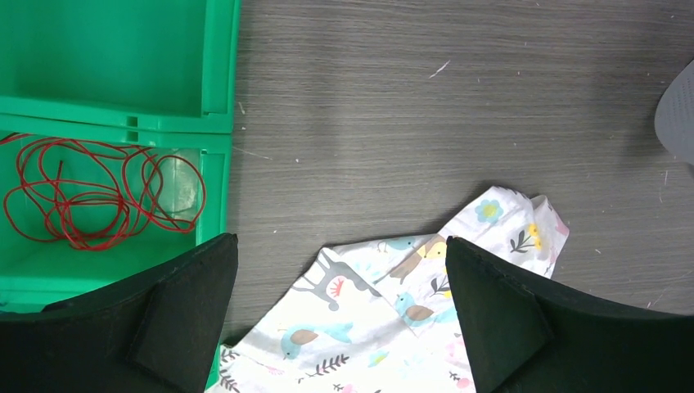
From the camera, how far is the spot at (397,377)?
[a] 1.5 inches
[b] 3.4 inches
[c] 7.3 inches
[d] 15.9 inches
d
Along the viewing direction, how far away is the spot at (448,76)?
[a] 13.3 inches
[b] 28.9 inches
a
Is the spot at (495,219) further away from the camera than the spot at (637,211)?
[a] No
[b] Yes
a
